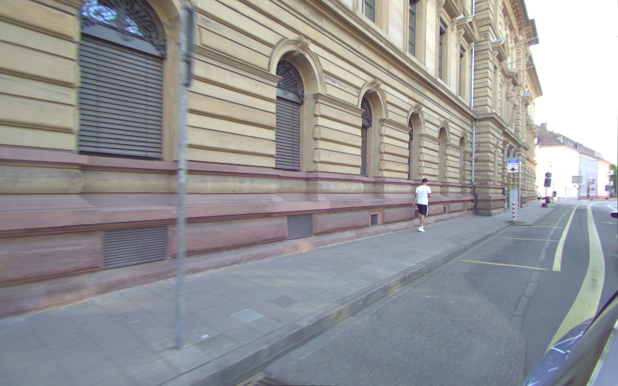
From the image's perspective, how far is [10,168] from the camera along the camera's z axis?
344 cm

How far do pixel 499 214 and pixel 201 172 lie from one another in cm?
1890

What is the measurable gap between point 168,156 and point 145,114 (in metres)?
0.69

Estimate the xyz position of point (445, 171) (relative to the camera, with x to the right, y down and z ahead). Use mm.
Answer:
(6887, -836, 15663)

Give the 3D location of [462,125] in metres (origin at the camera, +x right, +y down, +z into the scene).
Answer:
(8.46, -3.31, 17.13)

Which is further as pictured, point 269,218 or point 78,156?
point 269,218

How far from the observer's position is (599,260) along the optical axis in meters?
6.93

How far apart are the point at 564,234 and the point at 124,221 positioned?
44.8 feet

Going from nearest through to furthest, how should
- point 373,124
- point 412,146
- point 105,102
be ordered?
point 105,102 → point 373,124 → point 412,146

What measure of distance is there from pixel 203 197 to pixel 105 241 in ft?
4.99

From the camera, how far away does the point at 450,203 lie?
1520cm

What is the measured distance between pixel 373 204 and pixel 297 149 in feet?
9.95

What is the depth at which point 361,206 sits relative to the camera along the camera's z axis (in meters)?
8.92

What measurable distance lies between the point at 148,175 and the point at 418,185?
8.78 m

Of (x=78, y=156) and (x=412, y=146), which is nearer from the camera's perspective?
(x=78, y=156)

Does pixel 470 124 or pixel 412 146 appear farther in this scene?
pixel 470 124

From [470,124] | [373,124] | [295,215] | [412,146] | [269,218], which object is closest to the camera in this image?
[269,218]

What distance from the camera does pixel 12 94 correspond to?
3.53 m

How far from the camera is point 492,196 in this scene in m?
18.2

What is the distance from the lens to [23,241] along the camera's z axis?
3.47 m

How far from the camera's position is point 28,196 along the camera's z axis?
3.59 m

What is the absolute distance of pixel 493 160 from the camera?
18.9m

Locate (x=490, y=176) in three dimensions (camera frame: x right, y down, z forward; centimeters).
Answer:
(1074, -73, 1850)
